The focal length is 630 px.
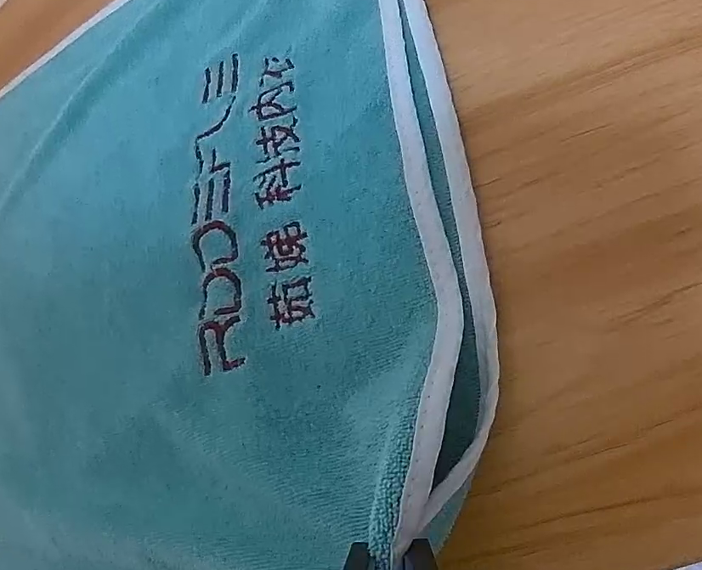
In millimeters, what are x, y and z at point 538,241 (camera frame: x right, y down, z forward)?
(54, -14, 179)

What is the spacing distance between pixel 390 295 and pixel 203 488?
0.080 metres

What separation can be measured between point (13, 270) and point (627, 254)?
27.3 cm

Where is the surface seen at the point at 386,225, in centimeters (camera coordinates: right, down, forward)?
(1.0, -1.8, 19.1)

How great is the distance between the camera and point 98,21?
32.2cm

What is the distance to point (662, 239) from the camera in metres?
0.162

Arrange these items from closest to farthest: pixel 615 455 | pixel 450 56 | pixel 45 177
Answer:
pixel 615 455 → pixel 450 56 → pixel 45 177

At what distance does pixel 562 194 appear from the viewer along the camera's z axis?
0.179 m

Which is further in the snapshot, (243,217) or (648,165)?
(243,217)

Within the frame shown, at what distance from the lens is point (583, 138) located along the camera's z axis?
181 millimetres

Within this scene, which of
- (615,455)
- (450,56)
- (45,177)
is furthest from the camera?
(45,177)

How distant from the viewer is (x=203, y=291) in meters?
0.217

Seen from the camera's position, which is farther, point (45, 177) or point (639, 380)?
point (45, 177)

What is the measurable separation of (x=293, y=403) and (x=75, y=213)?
0.530ft

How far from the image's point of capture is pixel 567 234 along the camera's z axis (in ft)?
0.576

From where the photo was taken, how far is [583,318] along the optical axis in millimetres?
167

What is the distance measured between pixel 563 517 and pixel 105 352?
0.557ft

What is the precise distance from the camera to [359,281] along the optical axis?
188 millimetres

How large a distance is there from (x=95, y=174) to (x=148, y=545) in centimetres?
16.7

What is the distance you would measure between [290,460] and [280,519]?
0.016m

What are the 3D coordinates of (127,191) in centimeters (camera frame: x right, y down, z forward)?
(-9.3, -4.2, 25.5)

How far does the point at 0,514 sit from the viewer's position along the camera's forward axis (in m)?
0.250
